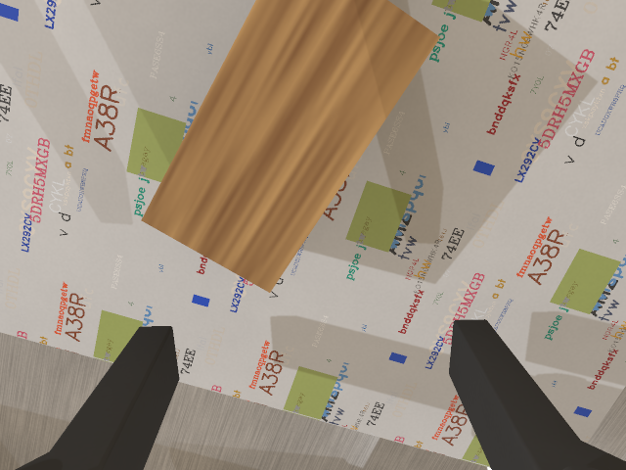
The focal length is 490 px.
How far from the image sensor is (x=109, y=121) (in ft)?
0.368

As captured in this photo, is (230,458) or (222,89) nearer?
(222,89)

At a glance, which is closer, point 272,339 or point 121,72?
point 121,72

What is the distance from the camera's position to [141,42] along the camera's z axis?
10.6cm

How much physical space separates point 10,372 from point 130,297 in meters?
0.069

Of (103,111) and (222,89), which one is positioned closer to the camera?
(222,89)

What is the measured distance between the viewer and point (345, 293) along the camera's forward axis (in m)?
0.126

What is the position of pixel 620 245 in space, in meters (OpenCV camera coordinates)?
(0.075, 0.002, 0.119)

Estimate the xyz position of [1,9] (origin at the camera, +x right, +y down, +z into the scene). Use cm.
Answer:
(-6.6, -4.8, 10.4)

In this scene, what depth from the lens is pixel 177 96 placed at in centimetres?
11.0

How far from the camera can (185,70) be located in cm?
10.8

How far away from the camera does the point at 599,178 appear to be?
11.3cm

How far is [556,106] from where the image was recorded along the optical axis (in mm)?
108

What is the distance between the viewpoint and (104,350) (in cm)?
13.4

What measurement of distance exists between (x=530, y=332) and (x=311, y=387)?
0.060 m

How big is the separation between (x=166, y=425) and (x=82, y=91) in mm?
113
